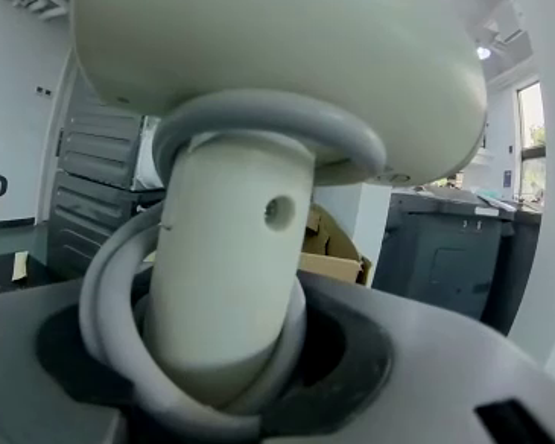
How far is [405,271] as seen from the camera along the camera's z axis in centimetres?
89.3

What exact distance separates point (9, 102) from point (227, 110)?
2.952 m

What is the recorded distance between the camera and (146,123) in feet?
2.489

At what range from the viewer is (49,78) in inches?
54.99

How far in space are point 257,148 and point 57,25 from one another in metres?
3.358

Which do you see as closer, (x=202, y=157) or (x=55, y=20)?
(x=202, y=157)

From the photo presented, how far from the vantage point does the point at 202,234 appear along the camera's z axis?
6.4 cm

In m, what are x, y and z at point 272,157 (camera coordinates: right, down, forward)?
(-0.001, -0.019, 0.066)

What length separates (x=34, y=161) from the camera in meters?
1.608

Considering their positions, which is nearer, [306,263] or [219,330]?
[219,330]

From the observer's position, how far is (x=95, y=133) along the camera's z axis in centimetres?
72.5

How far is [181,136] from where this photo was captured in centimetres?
6.1

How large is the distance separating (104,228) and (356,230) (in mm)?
957

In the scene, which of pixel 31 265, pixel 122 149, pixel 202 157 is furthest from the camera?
pixel 122 149

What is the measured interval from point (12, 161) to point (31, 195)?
0.480 m

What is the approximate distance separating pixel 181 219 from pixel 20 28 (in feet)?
10.144

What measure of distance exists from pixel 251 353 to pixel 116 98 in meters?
0.099

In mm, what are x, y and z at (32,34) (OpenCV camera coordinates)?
(-2456, -1800, 943)

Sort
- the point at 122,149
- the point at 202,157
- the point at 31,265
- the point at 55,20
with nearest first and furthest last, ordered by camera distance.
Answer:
the point at 202,157, the point at 31,265, the point at 122,149, the point at 55,20

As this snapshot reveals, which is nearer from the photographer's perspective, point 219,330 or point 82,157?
point 219,330

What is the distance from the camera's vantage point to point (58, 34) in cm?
123.0

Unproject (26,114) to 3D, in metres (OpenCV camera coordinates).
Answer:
(-2.609, -0.972, 1.311)

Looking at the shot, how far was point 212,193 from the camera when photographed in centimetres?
6.3
